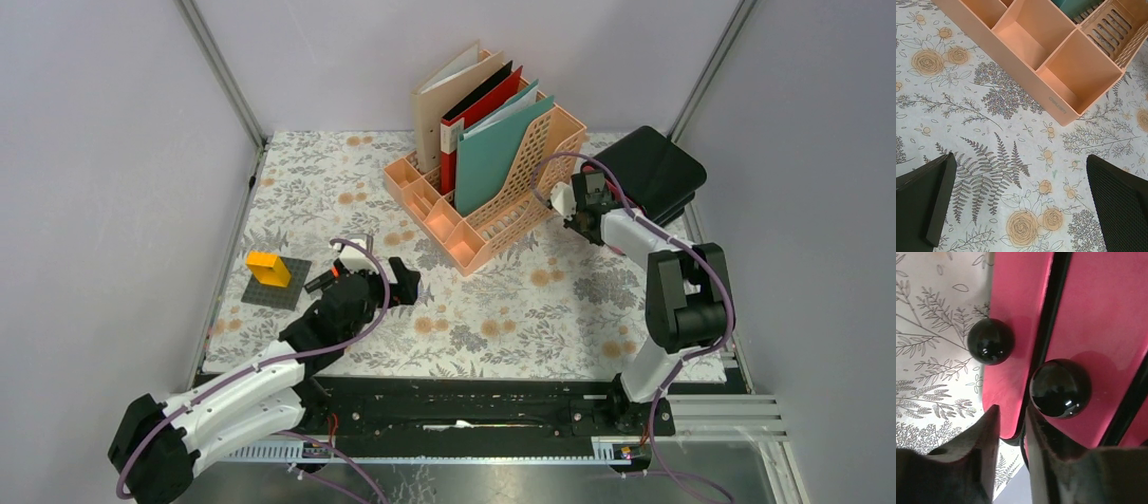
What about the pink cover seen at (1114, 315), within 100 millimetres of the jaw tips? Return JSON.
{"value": true}
